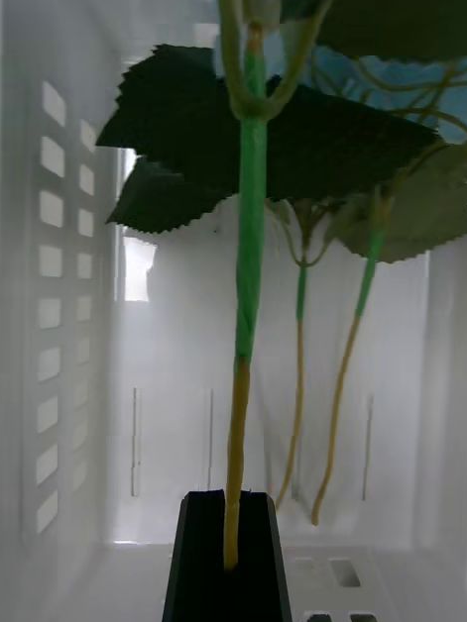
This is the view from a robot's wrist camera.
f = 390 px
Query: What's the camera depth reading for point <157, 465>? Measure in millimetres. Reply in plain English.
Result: Point <157, 465> lies at roughly 260 mm from the camera.
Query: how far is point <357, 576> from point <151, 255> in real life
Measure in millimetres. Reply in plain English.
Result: distance from point <151, 255> to point <357, 576> is roughly 243 mm
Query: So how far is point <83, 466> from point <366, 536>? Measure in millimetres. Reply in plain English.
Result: The direct distance between point <83, 466> and point <366, 536> works out to 194 mm.
